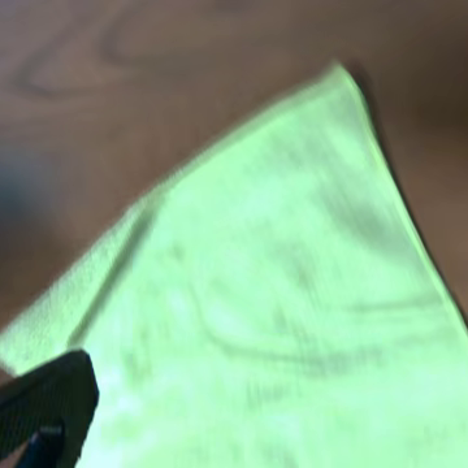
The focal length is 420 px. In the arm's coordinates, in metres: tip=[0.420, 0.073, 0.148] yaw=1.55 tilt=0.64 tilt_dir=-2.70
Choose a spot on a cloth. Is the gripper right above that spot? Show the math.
Cloth: at (254, 306)
Going straight down, the gripper lands at: (383, 329)
Error right in the image: about -0.081 m
Error up in the image: about 0.011 m
Image right, in the arm's axes = (cos(yaw), sin(yaw)) = (cos(1.55), sin(1.55)) = (0.021, 1.000)
Image up, in the arm's axes = (-sin(yaw), cos(yaw)) = (-1.000, 0.021)
Move = error right * image right + error up * image up = -0.081 * (0.021, 1.000) + 0.011 * (-1.000, 0.021) = (-0.013, -0.081) m
Target = tip + move = (0.420, 0.073) + (-0.013, -0.081) = (0.407, -0.008) m
Length of the move = sqrt((-0.013)^2 + (-0.081)^2) = 0.082 m
Lined up (within 0.02 m)? 0.082 >= 0.02, so no
